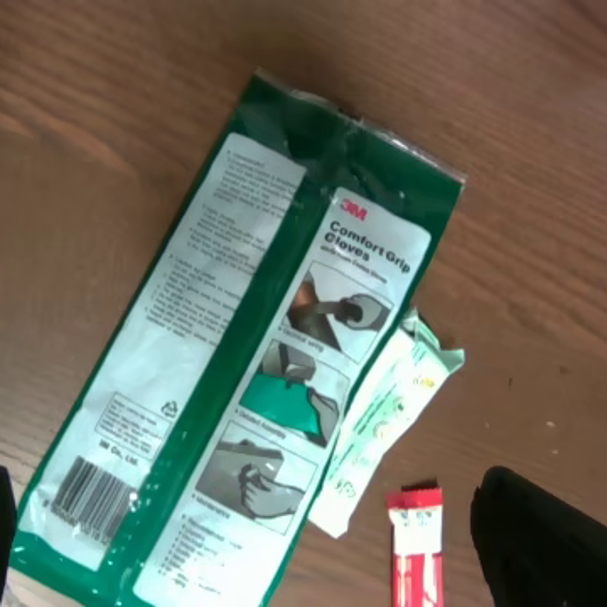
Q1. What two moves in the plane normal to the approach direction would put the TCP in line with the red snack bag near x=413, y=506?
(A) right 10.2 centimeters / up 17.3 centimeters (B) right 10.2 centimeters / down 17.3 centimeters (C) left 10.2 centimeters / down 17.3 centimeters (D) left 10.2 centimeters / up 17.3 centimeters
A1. (B)

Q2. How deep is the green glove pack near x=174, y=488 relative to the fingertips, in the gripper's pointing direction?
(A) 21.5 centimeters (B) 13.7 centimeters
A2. (B)

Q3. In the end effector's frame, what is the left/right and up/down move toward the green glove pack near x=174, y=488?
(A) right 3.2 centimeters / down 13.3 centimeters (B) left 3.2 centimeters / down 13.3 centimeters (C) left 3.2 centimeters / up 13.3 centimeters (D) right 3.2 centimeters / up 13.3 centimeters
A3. (B)

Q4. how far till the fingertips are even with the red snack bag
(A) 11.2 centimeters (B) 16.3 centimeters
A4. (B)

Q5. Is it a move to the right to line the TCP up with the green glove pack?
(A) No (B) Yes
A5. (A)

